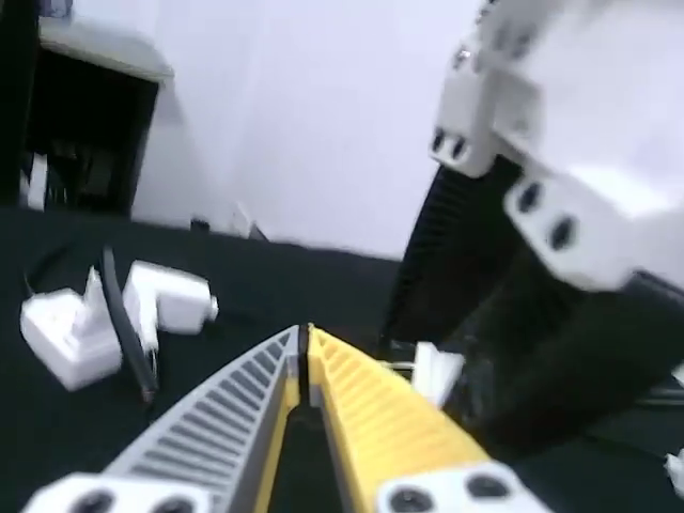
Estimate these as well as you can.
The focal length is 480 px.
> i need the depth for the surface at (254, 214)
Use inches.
roughly 59.6 inches
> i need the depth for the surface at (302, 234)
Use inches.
roughly 52.1 inches
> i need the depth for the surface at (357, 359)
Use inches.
roughly 4.8 inches
